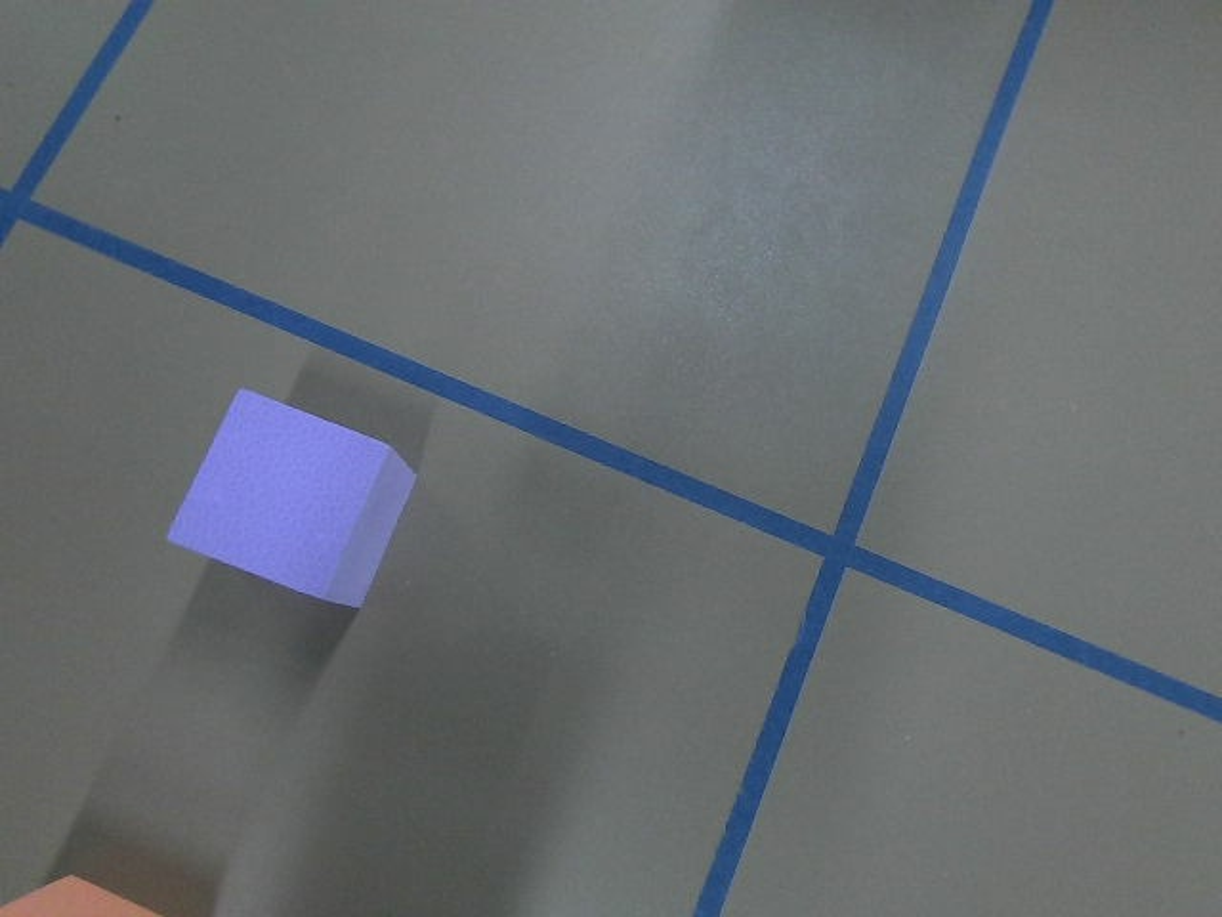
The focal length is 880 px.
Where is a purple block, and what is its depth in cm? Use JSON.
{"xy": [294, 501], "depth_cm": 31.9}
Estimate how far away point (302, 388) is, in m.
0.388
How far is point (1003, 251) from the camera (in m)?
0.419
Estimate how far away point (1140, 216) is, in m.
0.426
